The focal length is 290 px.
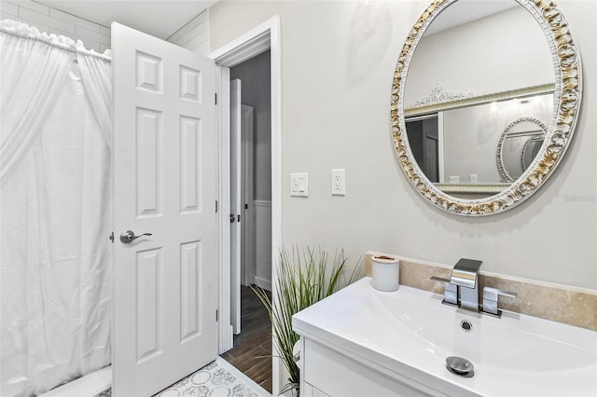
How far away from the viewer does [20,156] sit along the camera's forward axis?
5.32ft

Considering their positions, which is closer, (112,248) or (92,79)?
(112,248)

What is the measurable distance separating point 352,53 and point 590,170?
93cm

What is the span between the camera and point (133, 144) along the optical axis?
5.30 feet

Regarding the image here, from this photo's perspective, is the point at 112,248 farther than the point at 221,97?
No

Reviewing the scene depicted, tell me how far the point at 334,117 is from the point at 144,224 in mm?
1204

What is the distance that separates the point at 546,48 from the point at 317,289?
3.90ft

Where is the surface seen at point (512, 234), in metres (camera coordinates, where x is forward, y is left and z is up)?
(0.92, -0.68, -0.11)

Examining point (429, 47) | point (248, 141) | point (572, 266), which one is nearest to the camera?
point (572, 266)

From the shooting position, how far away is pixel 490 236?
0.96 m

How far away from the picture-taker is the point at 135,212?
1629 millimetres

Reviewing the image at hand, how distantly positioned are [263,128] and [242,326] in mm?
2103

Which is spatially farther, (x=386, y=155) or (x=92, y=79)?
(x=92, y=79)

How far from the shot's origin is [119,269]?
1.57m

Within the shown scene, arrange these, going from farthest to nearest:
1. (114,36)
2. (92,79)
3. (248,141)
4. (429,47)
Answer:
(248,141), (92,79), (114,36), (429,47)

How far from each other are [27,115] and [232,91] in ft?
4.04

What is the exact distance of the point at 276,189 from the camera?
5.29ft

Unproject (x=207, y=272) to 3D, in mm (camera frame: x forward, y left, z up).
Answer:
(1958, 610, -497)

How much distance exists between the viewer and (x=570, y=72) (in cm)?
82

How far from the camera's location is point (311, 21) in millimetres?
1422

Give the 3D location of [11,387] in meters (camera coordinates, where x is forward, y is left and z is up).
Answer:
(1.62, 1.59, -1.05)

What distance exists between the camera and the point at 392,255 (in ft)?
3.85

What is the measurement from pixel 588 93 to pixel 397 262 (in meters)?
0.73
